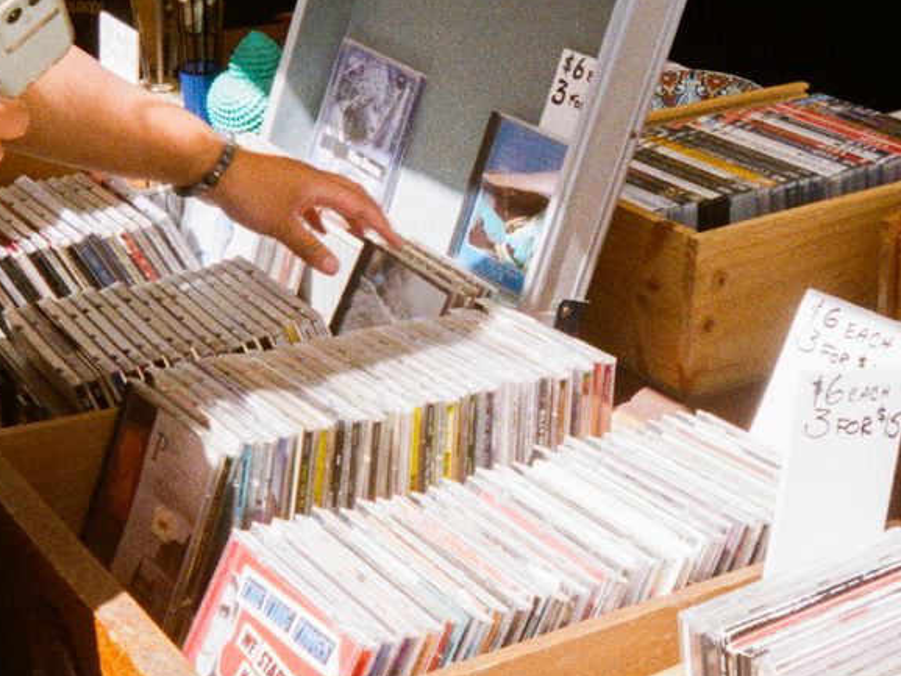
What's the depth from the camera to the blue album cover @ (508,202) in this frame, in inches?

66.7 inches

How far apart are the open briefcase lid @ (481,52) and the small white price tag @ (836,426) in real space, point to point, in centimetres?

54.9 centimetres

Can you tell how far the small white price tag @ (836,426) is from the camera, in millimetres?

1338 millimetres

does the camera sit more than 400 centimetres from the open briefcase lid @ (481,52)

no

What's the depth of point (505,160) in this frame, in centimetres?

170.3 centimetres

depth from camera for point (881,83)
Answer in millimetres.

3359 millimetres

